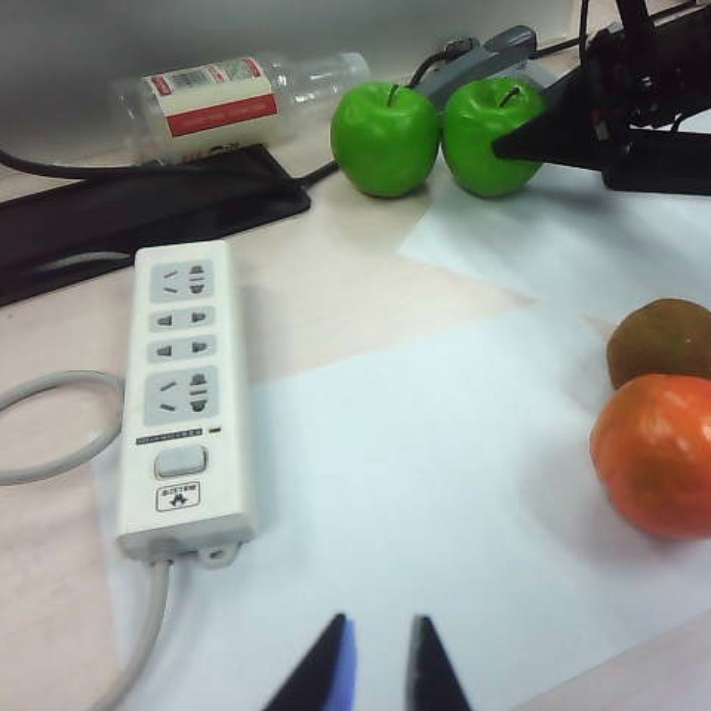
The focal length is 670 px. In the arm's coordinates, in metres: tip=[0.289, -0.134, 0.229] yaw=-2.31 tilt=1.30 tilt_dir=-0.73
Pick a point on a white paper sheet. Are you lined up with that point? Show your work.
White paper sheet: pixel (408, 491)
Going straight down, the gripper lands: below the picture
Error right in the picture ≈ -0.017 m
Error up in the picture ≈ 0.157 m
Picture right, in the arm's axes = (cos(yaw), sin(yaw)) = (cos(-2.31), sin(-2.31)) = (-0.674, -0.739)
Picture up, in the arm's axes = (-sin(yaw), cos(yaw)) = (0.739, -0.674)
Move = error right · picture right + error up · picture up = -0.017 · (-0.674, -0.739) + 0.157 · (0.739, -0.674) = (0.127, -0.093) m
Goal = tip + move = (0.289, -0.134) + (0.127, -0.093) = (0.416, -0.227) m
Distance to move = √(0.127² + (-0.093)²) = 0.157 m
Lined up (within 0.02 m)? 0.157 ≥ 0.02, so no
